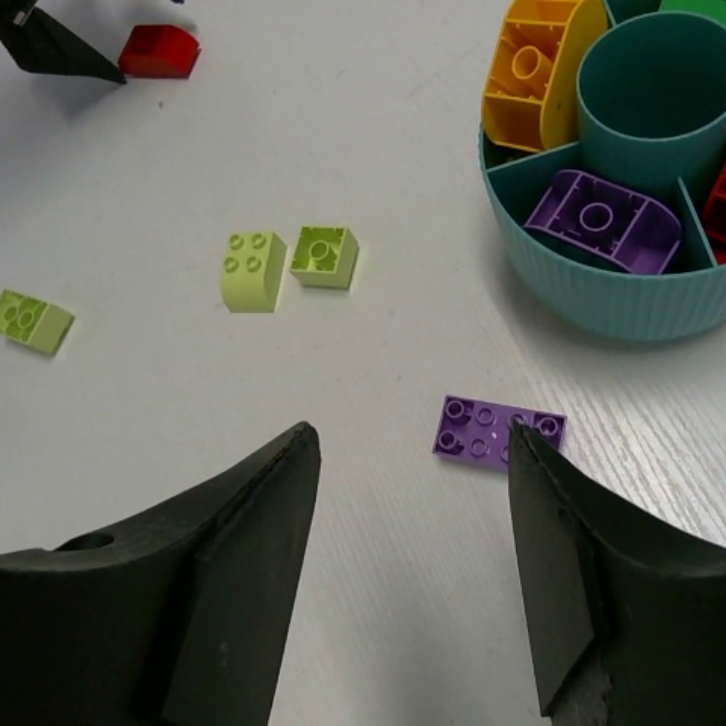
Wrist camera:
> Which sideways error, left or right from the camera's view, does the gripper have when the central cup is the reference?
left
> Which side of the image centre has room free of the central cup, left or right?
left
